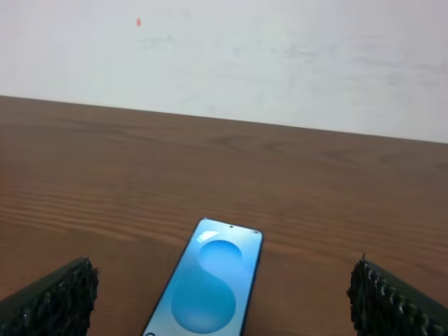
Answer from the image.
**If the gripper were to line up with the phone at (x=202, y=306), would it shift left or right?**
Left

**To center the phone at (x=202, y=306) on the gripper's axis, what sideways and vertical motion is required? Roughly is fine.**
2 centimeters left / 15 centimeters down

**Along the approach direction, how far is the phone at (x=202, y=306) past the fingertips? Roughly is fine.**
Approximately 11 centimeters

